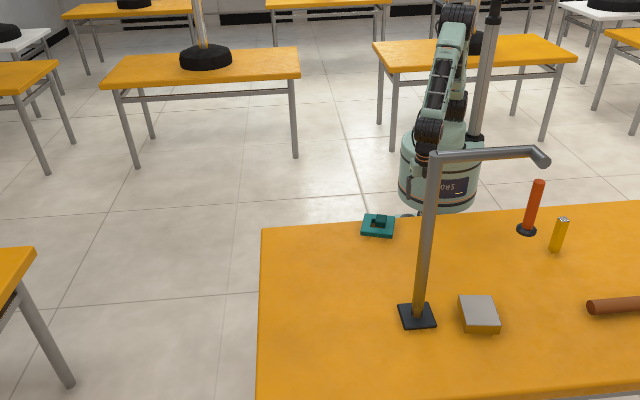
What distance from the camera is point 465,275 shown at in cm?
149.9

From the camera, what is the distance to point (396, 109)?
3.594 metres

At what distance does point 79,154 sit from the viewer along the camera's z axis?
394.8cm

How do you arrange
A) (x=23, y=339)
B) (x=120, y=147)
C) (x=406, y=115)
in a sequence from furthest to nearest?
(x=406, y=115), (x=120, y=147), (x=23, y=339)

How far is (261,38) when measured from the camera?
7072 mm

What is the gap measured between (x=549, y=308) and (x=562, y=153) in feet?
9.025

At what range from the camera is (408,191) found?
1.470 metres

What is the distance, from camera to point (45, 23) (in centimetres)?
695.7

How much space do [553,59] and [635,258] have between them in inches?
92.83

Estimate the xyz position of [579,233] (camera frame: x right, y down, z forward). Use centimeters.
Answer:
(95.1, 12.3, 166.3)

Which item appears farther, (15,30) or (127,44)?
(127,44)

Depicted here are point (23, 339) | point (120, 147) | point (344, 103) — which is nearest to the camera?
point (23, 339)

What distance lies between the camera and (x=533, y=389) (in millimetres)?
1150

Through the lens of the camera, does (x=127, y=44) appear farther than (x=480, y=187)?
Yes

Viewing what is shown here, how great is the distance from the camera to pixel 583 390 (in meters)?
1.162

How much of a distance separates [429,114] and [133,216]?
2440 millimetres

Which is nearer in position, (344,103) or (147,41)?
(344,103)

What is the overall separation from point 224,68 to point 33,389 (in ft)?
7.826

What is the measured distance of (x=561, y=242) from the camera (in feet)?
5.073

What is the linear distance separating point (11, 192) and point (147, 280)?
168.6cm

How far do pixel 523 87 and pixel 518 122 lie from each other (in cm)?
98.1

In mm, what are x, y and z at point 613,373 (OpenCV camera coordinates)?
(763, 451, 1180)

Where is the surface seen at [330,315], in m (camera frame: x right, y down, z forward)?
(0.032, 0.349, 1.373)
